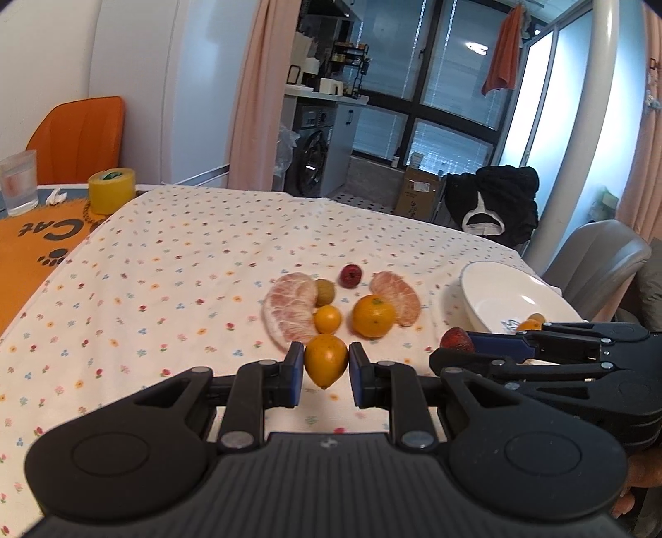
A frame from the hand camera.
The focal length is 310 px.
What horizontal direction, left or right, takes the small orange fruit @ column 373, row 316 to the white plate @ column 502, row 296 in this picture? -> right
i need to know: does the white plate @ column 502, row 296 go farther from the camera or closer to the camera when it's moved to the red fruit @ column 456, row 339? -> closer
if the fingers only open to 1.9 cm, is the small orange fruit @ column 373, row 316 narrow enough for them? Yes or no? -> no
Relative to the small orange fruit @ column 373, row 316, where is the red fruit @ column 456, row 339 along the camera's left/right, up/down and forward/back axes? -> right: 4.4 cm, then down: 0.6 cm, then back: 7.4 cm
